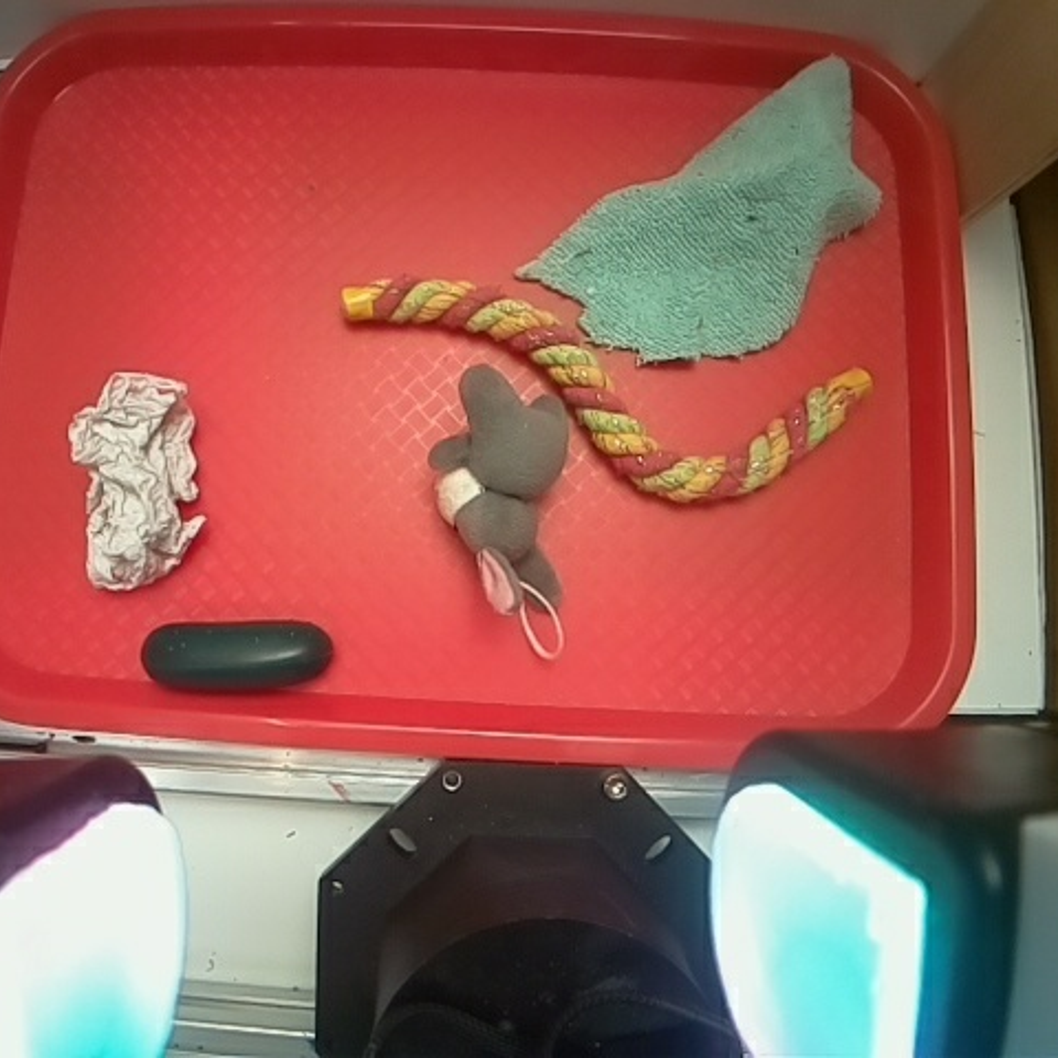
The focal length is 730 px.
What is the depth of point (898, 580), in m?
0.279
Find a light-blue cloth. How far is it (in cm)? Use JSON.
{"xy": [721, 232], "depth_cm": 28.6}
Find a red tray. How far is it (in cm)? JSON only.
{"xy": [457, 730], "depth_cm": 27.0}
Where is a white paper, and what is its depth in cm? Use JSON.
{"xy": [137, 483], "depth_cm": 25.4}
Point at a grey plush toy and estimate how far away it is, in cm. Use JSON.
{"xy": [501, 472], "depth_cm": 25.5}
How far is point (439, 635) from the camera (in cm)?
28.3
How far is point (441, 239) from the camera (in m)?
0.296
